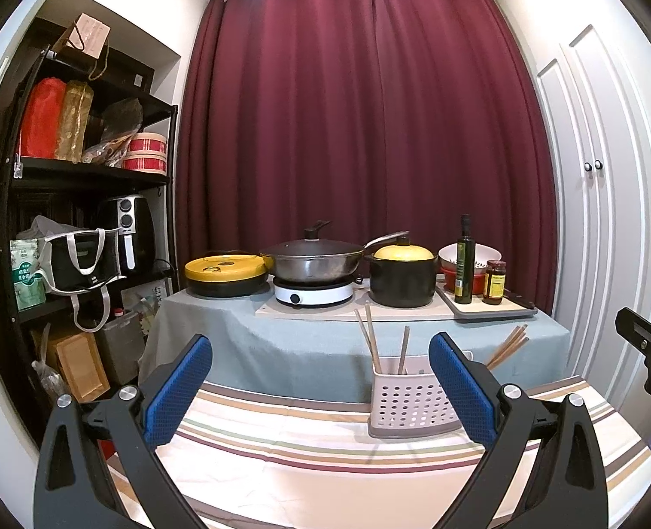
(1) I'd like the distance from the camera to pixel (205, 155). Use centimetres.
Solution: Around 112.5 cm.
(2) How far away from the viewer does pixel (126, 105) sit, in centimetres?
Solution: It's about 68.8 cm away.
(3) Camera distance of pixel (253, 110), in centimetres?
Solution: It's about 107.7 cm away.
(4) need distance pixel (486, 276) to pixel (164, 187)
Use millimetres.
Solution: Just about 1301 mm.
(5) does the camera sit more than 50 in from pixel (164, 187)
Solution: no
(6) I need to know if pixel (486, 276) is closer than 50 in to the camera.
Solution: yes
